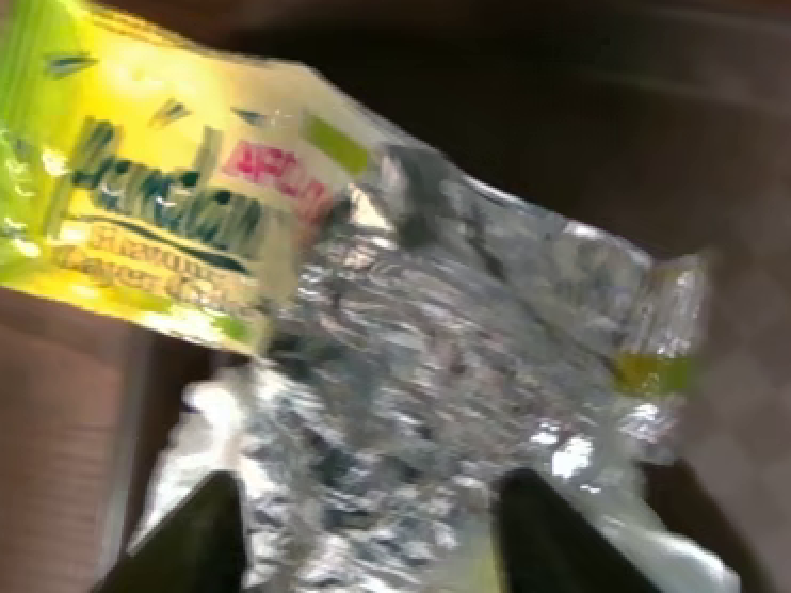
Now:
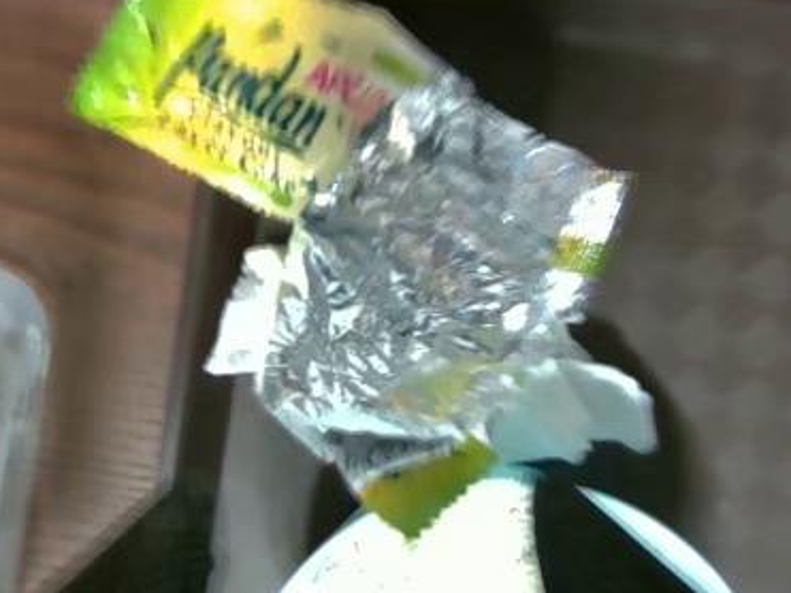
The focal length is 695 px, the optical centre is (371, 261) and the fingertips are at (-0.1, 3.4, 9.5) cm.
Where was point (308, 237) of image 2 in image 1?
[275, 379]
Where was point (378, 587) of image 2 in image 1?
out of view
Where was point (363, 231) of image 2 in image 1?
[347, 353]
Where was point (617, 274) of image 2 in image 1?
[697, 393]
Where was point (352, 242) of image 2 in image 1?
[336, 373]
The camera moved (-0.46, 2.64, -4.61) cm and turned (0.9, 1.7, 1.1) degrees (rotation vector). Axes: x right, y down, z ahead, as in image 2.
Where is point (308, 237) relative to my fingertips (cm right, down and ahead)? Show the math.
Match in image 1: (275, 379)
Lens distortion: small
Corrected for the turn = (275, 379) rotated by (-0.9, -1.7, -1.1) degrees = (256, 393)
Disparity in y = 393 - 237 = 156 px
Pixels from centre = 393 - 261 = 132 px
Depth = (focal length × move down - pixels from centre × move ahead) / disparity = (695 × 2.64 - 132 × (-4.61)) / 156 = (1834.8 - (-608.52)) / 156 = 2443.32 / 156 = 15.7 cm
Right of the camera = (x - centre x) × depth / focal length = (308 - 371) × 15.7 / 695 = -1.4 cm
Down from the camera = (y - centre y) × depth / focal length = (237 - 261) × 15.7 / 695 = -0.5 cm
From the fingertips = (right, down, depth) - fingertips = (-1.4, -0.5, 15.7) - (-0.1, 3.4, 9.5) = (-1.3, -3.9, 6.2) cm
Would the fingertips close on that exact spot? no
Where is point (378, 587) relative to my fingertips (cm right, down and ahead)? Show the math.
Match in image 1: out of view, so can't triangulate
Estimated depth ≈ 14.7 cm
Right of the camera = (x - centre x) × depth / focal length = (378 - 371) × 14.7 / 695 = 0.1 cm
Down from the camera = (y - centre y) × depth / focal length = (587 - 261) × 14.7 / 695 = 6.9 cm
From the fingertips = (right, down, depth) - fingertips = (0.1, 6.9, 14.7) - (-0.1, 3.4, 9.5) = (0.2, 3.5, 5.2) cm
Would the fingertips close on that exact spot? no
